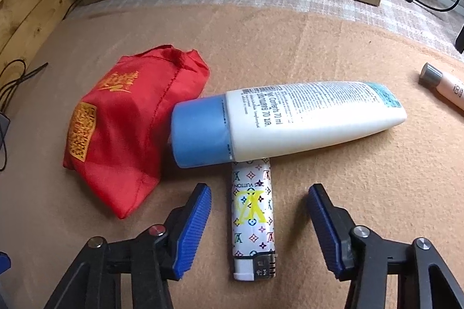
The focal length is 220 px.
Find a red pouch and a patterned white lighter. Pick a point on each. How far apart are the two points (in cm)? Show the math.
Red pouch: at (125, 130), depth: about 11.3 cm
Patterned white lighter: at (253, 219), depth: about 11.3 cm
Gap in the image plane: about 8.9 cm
Depth gap = 11.3 - 11.3 = 0.0 cm
Distance = sqrt(gap in the image plane^2 + depth gap^2) = sqrt(8.9^2 + 0.0^2) = 8.9 cm
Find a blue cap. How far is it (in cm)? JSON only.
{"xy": [202, 131], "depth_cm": 10.4}
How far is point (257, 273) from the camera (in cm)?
10.1
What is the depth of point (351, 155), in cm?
13.2
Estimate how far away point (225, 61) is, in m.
0.175
